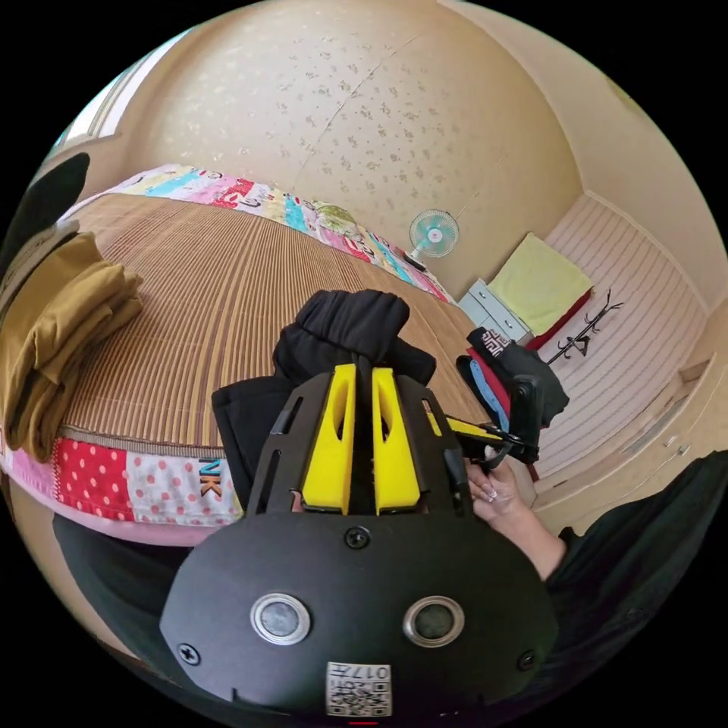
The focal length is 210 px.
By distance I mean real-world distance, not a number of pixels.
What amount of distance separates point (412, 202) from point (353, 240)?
0.843 metres

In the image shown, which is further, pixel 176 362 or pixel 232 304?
pixel 232 304

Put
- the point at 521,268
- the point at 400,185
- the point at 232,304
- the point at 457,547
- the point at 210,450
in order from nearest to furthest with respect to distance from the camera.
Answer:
the point at 457,547 < the point at 210,450 < the point at 232,304 < the point at 400,185 < the point at 521,268

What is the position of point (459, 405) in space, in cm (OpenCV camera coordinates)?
(25.9, 9.5, 56.3)

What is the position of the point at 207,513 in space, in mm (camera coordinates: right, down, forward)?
(-174, 154, 161)

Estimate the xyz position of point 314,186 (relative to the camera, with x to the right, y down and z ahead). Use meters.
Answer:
(-0.385, -1.345, 1.182)

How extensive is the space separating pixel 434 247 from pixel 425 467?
1839 mm

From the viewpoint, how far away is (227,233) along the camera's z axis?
46.2cm

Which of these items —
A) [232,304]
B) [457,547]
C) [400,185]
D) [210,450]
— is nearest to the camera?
[457,547]

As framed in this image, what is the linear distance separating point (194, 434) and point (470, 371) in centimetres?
75.7

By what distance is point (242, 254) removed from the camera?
17.22 inches

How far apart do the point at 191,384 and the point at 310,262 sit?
54.7 centimetres

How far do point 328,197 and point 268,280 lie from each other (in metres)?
1.380

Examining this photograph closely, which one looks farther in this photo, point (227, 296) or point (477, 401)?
point (477, 401)

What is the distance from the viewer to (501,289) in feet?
7.039

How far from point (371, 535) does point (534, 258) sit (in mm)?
2969

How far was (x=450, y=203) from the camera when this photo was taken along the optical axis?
149.2 centimetres

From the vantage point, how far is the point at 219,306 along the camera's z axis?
0.308m

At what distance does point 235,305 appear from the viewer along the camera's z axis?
33.1cm

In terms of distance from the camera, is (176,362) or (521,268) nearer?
(176,362)

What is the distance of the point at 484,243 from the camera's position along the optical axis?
1895 mm

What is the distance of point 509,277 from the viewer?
206.4cm

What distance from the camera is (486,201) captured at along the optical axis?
59.16 inches
